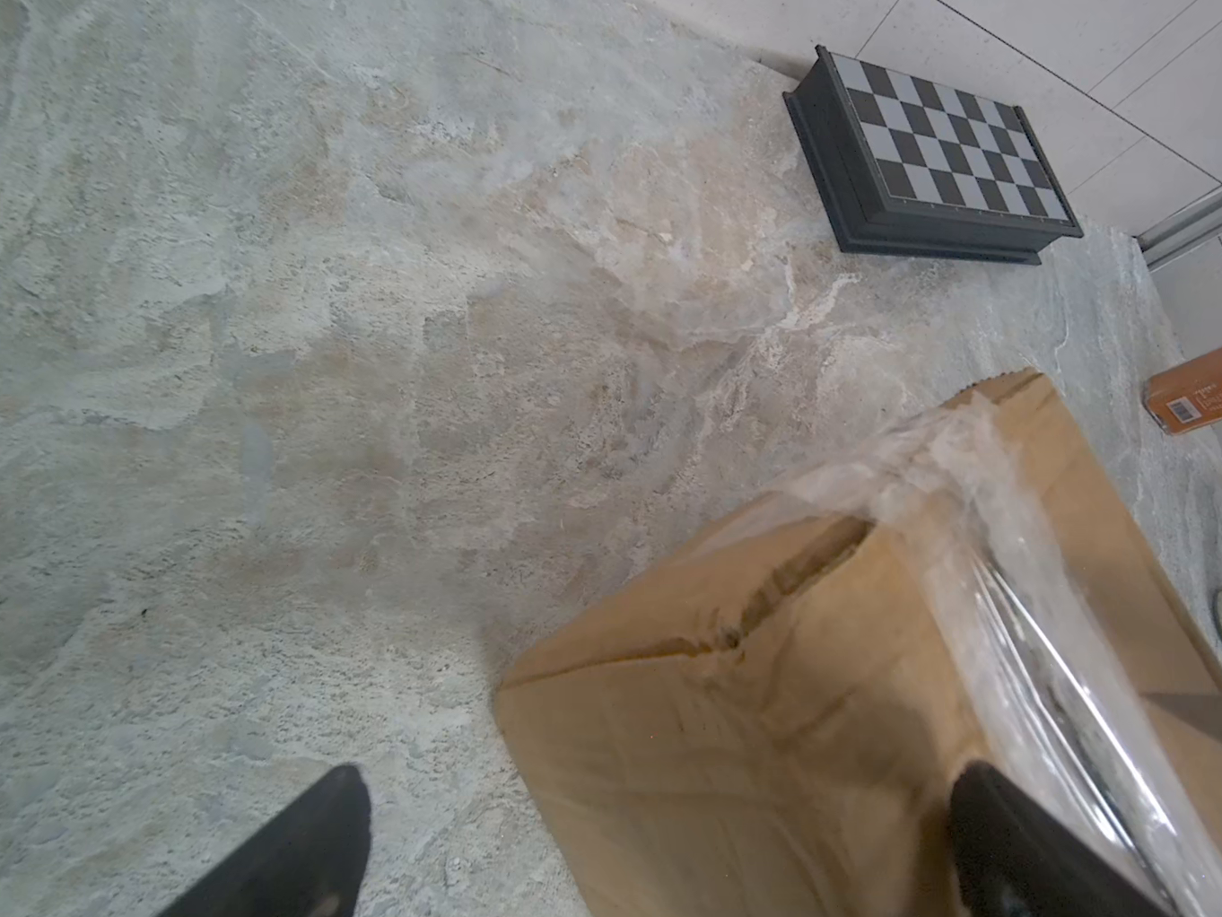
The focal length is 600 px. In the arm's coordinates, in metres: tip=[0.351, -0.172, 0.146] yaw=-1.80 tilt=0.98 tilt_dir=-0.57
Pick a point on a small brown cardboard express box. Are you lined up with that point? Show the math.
Small brown cardboard express box: pixel (743, 731)
Where the gripper would land if it went straight down: (474, 775)
Error right in the image ≈ 0.010 m
Error up in the image ≈ 0.009 m
Image right, in the arm's axes = (cos(yaw), sin(yaw)) = (cos(-1.80), sin(-1.80)) = (-0.227, -0.974)
Image up, in the arm's axes = (-sin(yaw), cos(yaw)) = (0.974, -0.227)
Move = error right × image right + error up × image up = 0.010 × (-0.227, -0.974) + 0.009 × (0.974, -0.227) = (0.006, -0.012) m
Target = tip + move = (0.351, -0.172) + (0.006, -0.012) = (0.357, -0.184) m
Length of the move = √(0.006² + (-0.012)²) = 0.013 m
Lined up (within 0.02 m)? 0.013 < 0.02, so yes
